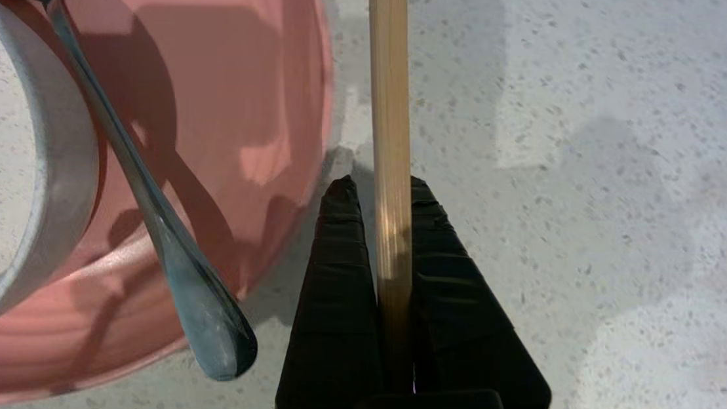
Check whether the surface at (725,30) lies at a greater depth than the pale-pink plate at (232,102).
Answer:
yes
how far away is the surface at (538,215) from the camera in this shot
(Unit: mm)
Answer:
172 mm
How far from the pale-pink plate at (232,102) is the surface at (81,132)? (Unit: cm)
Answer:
4.9 cm
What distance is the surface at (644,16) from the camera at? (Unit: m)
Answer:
0.175 m
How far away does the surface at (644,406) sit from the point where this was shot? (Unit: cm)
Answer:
18.6 cm
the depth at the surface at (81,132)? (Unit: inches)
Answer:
4.8 in
